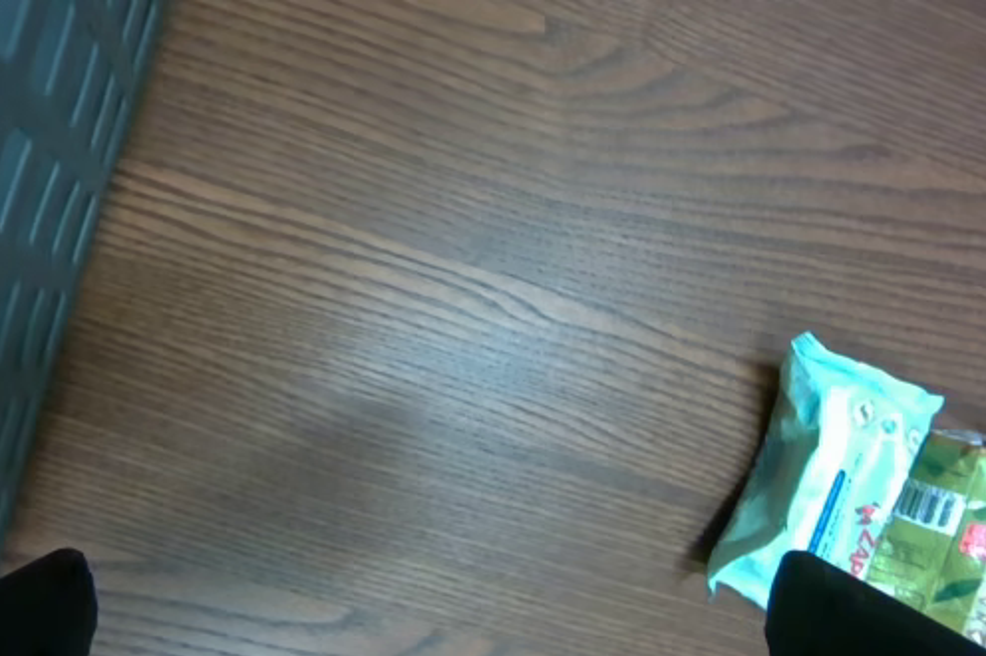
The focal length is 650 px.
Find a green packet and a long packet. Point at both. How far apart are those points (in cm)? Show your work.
Green packet: pixel (963, 563), depth ≈ 29.1 cm
Long packet: pixel (851, 416), depth ≈ 28.1 cm
Difference across the image ≈ 8.9 cm
Depth difference = 29.1 − 28.1 = 1.0 cm
Straight-line distance = √(difference across the image² + depth difference²) = √(8.9² + 1.0²) = 9.0 cm
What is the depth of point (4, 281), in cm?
17.6
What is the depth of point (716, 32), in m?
0.308
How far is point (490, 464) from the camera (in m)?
0.294
